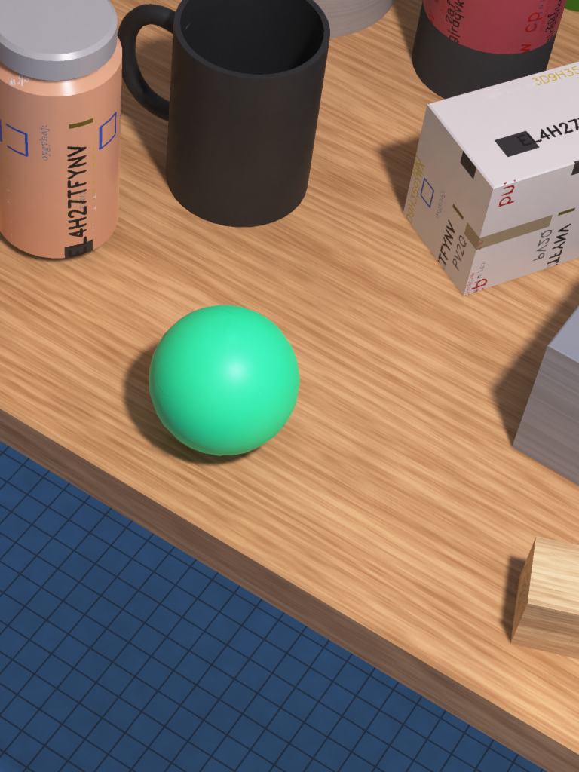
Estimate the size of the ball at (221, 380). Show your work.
Real size ≈ 6.5 cm
Edges: (149, 380), (299, 380)
Size in the image = 299 - 149 = 150 px
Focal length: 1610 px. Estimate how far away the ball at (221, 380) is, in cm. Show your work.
Distance from the camera = focal length · real size / size in the image = 1610 · 6.5 / 150 = 69.8 cm
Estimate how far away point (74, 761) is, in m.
1.438
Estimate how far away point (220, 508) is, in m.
0.713
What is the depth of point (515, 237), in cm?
78.6
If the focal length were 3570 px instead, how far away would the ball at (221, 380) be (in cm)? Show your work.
Distance from the camera = focal length · real size / size in the image = 3570 · 6.5 / 150 = 154.7 cm
